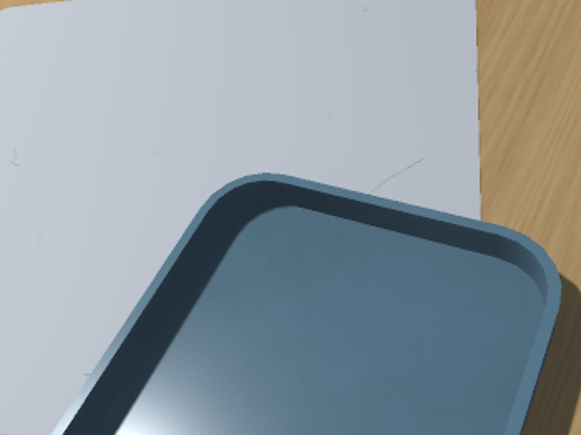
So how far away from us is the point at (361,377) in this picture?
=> 189 mm
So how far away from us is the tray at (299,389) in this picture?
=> 191 mm
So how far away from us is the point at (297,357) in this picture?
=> 197 mm
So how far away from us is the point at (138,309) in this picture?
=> 206 mm
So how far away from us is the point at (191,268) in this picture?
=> 224 mm
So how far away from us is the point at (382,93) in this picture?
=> 263 mm
